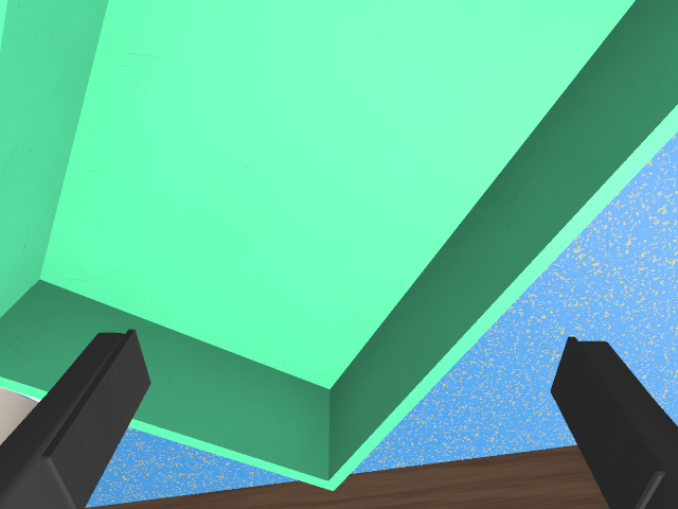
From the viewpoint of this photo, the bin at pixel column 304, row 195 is 21 cm away.
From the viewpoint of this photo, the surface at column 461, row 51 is 18 cm away.
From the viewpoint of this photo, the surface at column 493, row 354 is 27 cm away.
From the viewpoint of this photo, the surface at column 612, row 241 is 23 cm away.
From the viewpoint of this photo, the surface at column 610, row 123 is 15 cm away.
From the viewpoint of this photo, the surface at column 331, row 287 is 24 cm away.
